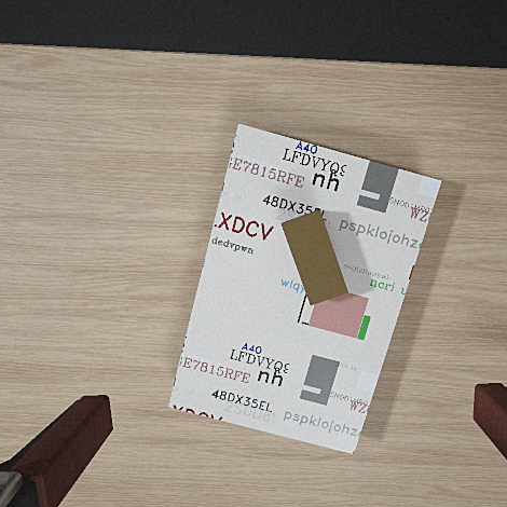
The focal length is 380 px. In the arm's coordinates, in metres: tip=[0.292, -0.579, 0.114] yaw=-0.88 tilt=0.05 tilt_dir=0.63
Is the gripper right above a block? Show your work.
Block: at (314, 257)
Going straight down, the gripper lands at: (287, 287)
Offset right in the image ≈ 0.019 m
Offset up in the image ≈ 0.026 m
Image right, in the arm's axes = (cos(yaw), sin(yaw)) = (cos(-0.88), sin(-0.88)) = (0.637, -0.771)
Image up, in the arm's axes = (-sin(yaw), cos(yaw)) = (0.771, 0.637)
Move = offset right · image right + offset up · image up = 0.019 · (0.637, -0.771) + 0.026 · (0.771, 0.637) = (0.032, 0.002) m
New position = tip + move = (0.292, -0.579) + (0.032, 0.002) = (0.324, -0.577) m
Distance to move = √(0.032² + 0.002²) = 0.032 m
Lined up (within 0.02 m)? 0.032 ≥ 0.02, so no
